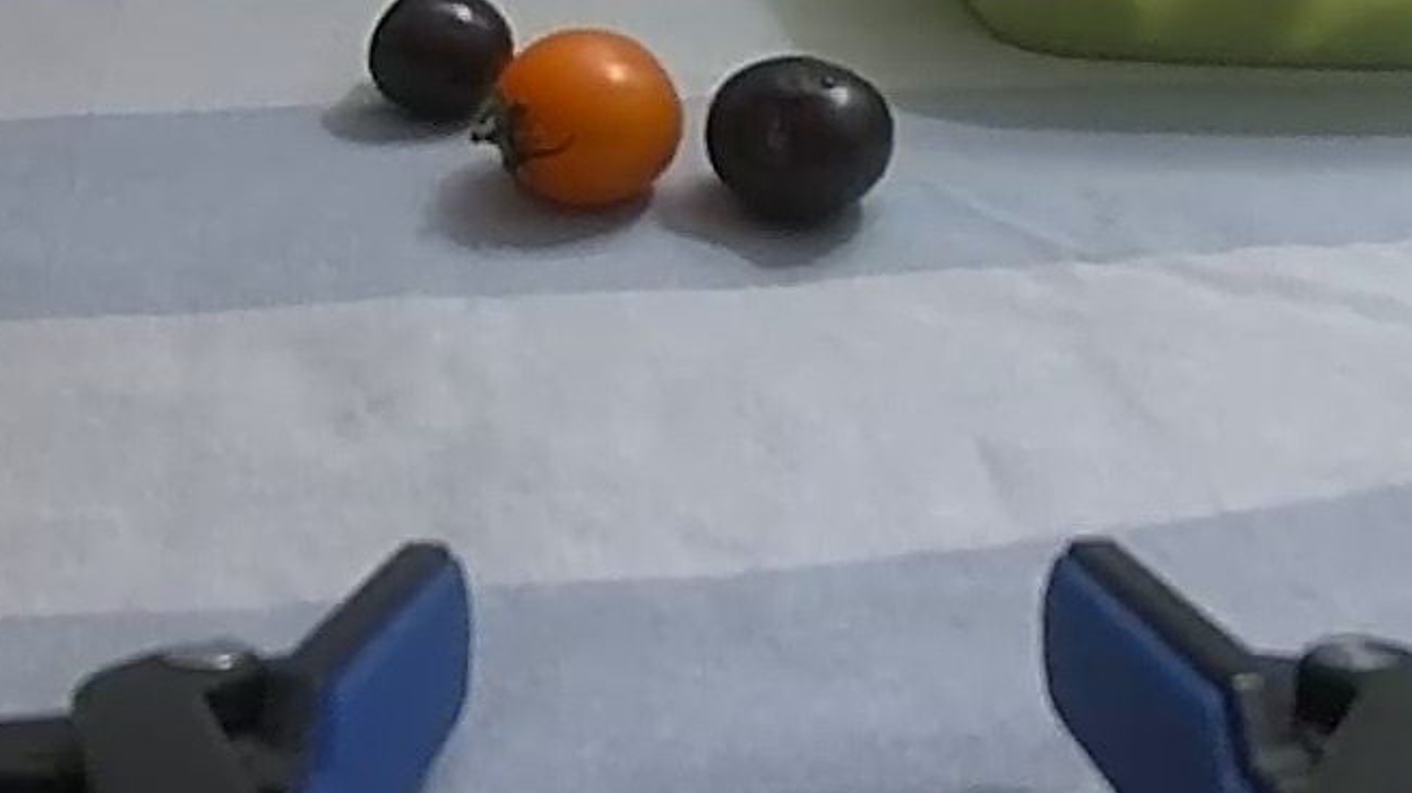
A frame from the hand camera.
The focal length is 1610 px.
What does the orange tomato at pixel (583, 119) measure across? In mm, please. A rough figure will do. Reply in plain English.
29 millimeters
